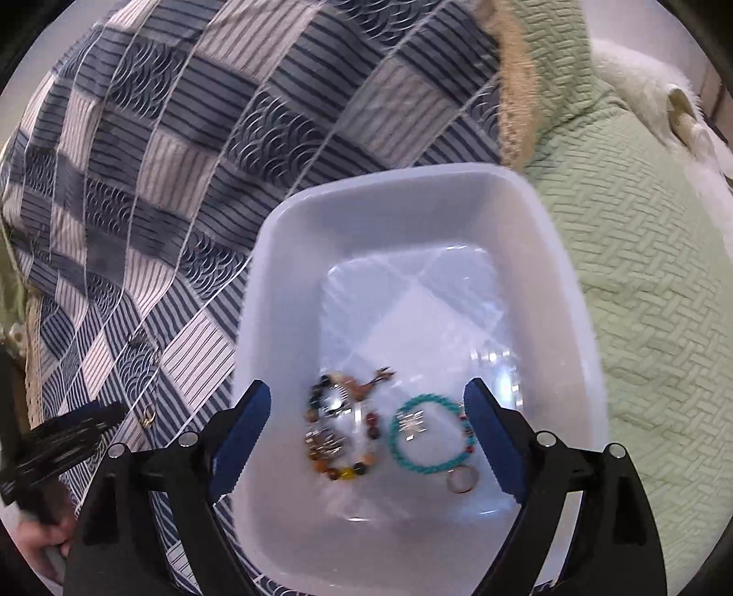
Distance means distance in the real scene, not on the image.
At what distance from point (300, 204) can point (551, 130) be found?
0.800 ft

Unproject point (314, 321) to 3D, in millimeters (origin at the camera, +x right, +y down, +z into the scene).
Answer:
(-41, 13, 233)

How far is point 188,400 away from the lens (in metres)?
0.22

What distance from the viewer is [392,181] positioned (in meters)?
0.20

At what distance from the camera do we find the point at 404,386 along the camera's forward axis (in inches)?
7.91

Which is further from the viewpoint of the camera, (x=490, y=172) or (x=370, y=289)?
(x=370, y=289)

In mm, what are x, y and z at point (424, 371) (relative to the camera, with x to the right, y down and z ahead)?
(45, 49, 203)

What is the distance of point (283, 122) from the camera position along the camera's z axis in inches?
6.88

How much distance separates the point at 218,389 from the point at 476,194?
0.27 metres

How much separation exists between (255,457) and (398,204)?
0.683ft

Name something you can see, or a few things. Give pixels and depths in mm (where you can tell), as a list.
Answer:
- patchwork cloth (161,138): 165 mm
- multicoloured bead bracelet (341,436)
- green quilted cover (642,252)
- small ring (462,482)
- tray (275,284): 196 mm
- gold ring (148,415)

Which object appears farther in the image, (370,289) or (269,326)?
(370,289)

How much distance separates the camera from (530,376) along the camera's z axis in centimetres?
17.2

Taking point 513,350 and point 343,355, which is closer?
point 513,350

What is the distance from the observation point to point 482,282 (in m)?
0.22

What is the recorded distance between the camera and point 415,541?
14.9cm

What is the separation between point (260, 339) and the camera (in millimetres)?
173

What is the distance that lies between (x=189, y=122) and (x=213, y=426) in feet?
0.75
